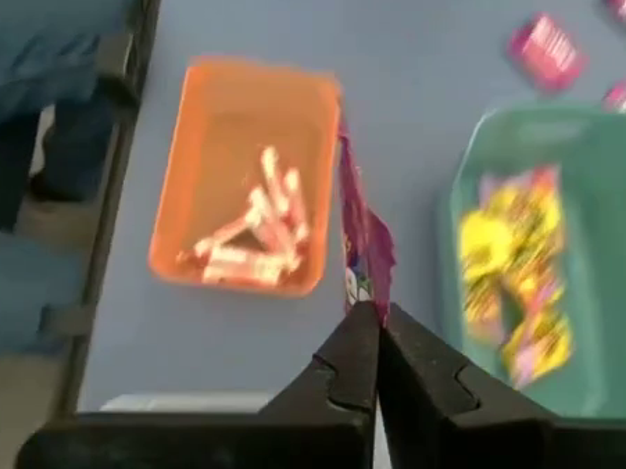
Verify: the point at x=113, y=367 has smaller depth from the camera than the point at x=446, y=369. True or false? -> false
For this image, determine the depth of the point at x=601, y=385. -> 396mm
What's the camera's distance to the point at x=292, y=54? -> 459mm
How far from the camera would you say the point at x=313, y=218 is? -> 407mm
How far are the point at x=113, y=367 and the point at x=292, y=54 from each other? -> 335mm
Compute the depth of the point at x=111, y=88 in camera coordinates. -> 398mm
